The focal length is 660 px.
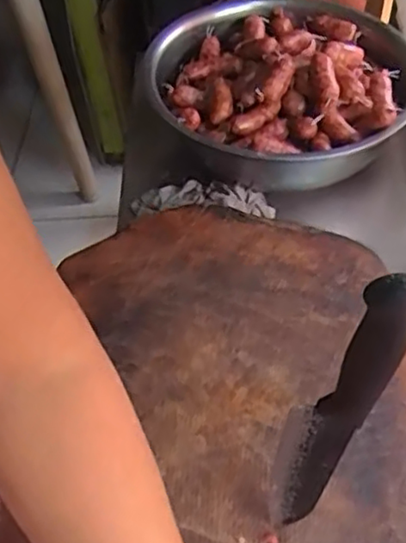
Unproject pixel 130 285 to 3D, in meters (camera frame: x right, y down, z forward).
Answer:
(-0.071, 0.013, 0.679)

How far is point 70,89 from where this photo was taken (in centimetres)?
182.2

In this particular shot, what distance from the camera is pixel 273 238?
0.697 m

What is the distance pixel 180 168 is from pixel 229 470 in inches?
18.81

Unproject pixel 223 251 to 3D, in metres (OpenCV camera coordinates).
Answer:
(0.023, -0.022, 0.698)

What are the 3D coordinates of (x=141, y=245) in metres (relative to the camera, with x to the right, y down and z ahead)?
(-0.062, -0.028, 0.695)

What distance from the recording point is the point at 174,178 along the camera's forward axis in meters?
0.924

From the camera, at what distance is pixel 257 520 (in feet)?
1.696

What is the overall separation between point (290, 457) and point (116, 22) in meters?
1.430

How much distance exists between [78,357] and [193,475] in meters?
0.208

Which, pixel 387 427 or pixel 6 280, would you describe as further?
pixel 387 427

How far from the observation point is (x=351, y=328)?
621 mm

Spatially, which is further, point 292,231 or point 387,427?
point 292,231

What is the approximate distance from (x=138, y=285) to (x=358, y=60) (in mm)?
423

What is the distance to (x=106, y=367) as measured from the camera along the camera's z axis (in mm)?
393

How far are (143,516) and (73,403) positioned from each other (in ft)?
0.238

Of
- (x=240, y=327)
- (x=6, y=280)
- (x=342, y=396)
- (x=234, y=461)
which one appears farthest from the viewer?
(x=240, y=327)

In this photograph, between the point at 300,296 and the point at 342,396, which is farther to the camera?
the point at 300,296

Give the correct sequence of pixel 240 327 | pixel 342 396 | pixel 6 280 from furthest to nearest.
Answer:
pixel 240 327 > pixel 342 396 > pixel 6 280

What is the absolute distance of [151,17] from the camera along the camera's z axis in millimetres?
1540

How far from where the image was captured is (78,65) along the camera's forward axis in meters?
1.771

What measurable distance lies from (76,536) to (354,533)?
0.232 metres

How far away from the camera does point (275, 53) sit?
82.9 cm
